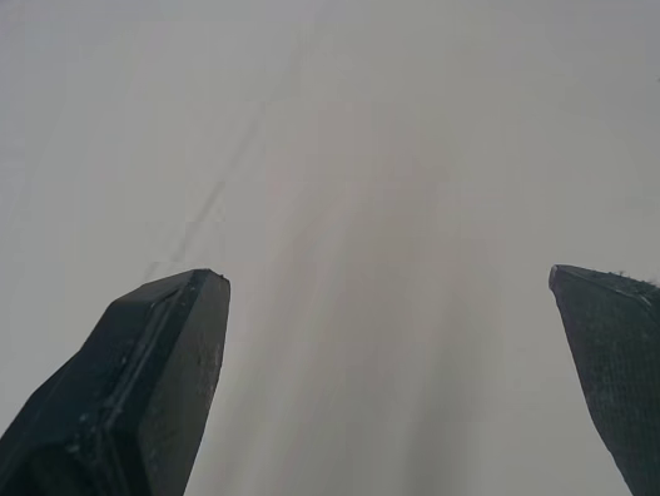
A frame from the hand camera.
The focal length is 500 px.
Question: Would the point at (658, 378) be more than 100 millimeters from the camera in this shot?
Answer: Nope.

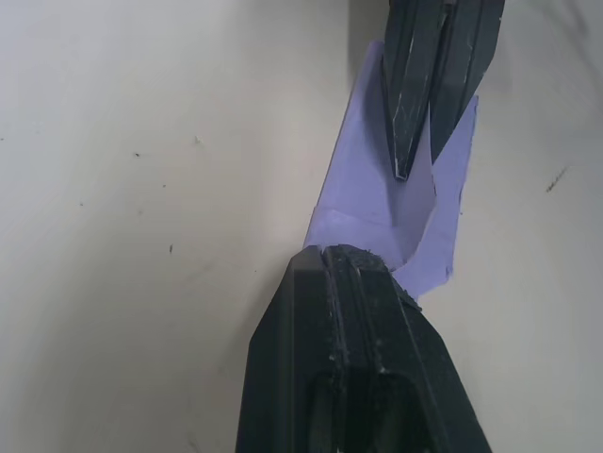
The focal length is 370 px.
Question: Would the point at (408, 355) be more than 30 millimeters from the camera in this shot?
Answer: Yep.

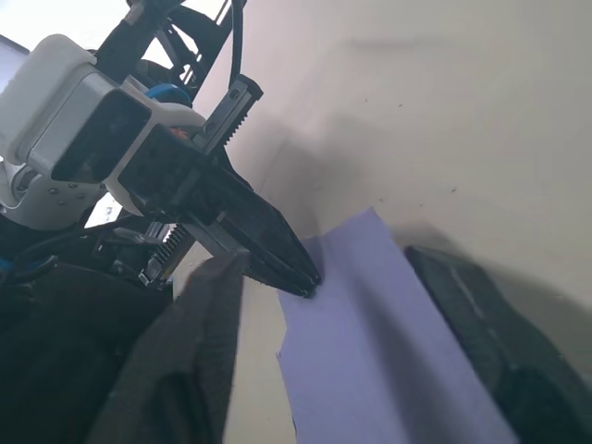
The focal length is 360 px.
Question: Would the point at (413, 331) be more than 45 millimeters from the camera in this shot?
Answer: Yep.

